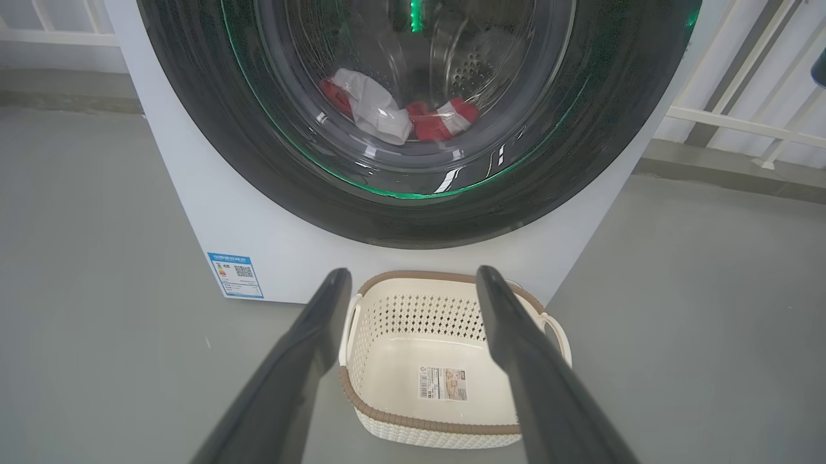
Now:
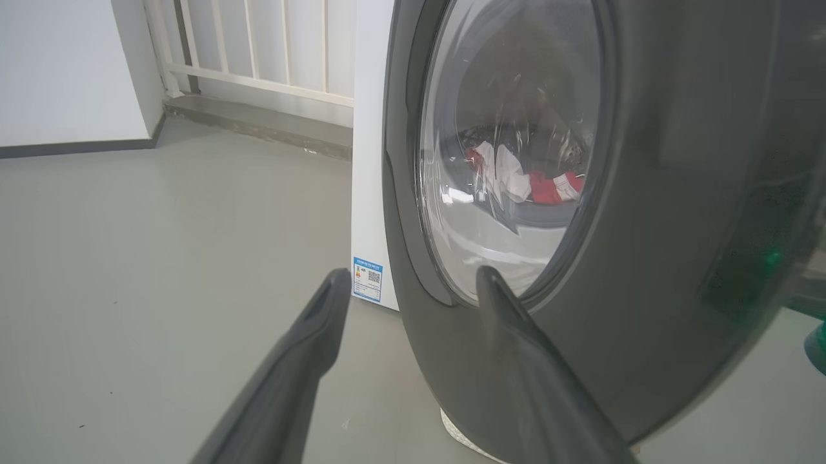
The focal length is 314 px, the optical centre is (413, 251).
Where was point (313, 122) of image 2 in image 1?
hidden
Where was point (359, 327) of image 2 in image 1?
[242, 335]
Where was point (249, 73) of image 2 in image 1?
[37, 25]
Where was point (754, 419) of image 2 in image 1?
[659, 324]
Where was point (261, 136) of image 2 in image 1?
[79, 109]
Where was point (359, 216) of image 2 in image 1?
[192, 200]
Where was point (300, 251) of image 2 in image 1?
[150, 254]
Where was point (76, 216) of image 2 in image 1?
out of view
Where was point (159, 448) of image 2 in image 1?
out of view
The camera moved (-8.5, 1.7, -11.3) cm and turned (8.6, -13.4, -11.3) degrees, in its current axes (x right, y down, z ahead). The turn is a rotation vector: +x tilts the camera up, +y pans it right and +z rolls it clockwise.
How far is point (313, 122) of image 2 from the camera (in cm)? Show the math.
In image 1: hidden, so can't triangulate
Depth ≈ 149.6 cm
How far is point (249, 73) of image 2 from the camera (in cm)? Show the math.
In image 1: (37, 25)
Lens distortion: too large to triangulate
Depth ≈ 141.8 cm
